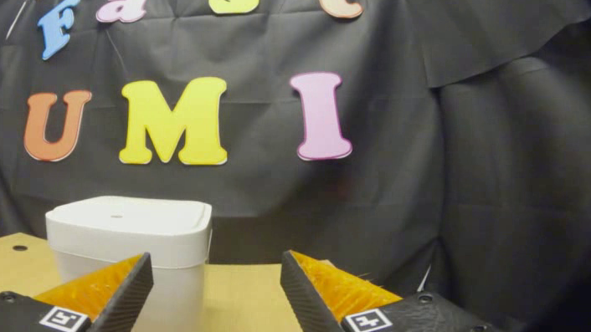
the camera and the surface at (316, 88) less than 50 inches apart? (yes/no) -> Yes
How far apart are the surface at (433, 54) and the surface at (428, 242) in real space, point to point (inches)? -> 28.2 inches
distance from camera to the surface at (428, 242) (inches)? -> 33.1 inches
Depth of the surface at (260, 72) from the viewer (inches)? -> 31.9 inches
What distance is the surface at (285, 187) from the camera at (inches)? -> 31.1 inches
